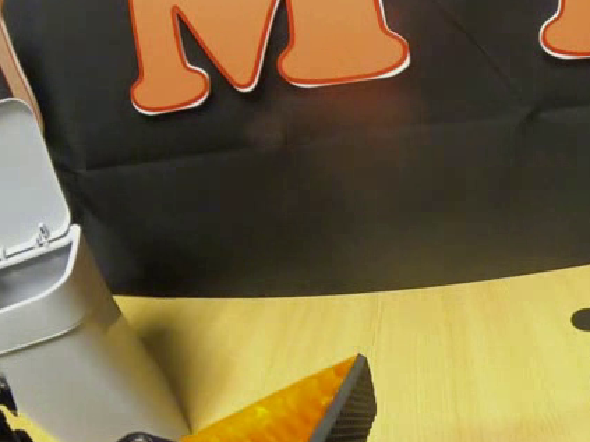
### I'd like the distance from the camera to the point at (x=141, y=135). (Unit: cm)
61.4

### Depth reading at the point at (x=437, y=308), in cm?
63.3

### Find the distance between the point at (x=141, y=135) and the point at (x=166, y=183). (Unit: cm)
8.5

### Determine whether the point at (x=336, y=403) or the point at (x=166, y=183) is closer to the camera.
point at (x=336, y=403)

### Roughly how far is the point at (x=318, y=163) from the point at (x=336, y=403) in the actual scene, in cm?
47.6

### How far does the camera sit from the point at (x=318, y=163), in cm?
57.8

